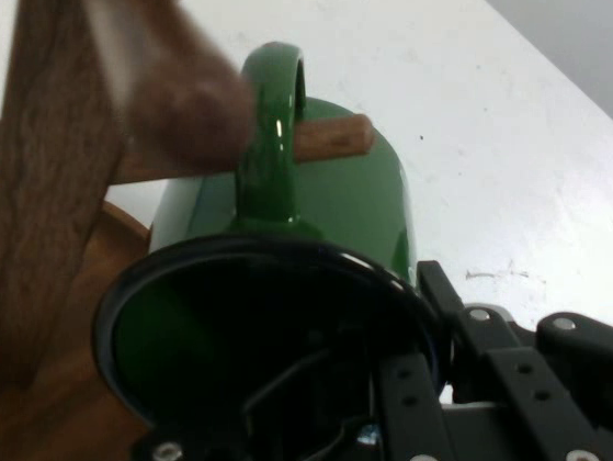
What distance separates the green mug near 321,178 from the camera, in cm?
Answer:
16.4 cm from the camera.
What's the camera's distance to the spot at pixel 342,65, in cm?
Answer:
Somewhere near 42.1 cm.
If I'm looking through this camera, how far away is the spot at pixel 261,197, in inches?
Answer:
That's 5.8 in.
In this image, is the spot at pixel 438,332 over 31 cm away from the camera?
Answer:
No
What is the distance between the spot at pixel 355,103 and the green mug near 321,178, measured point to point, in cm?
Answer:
Looks like 25.4 cm.
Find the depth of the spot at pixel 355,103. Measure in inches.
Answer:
About 16.1 in from the camera.
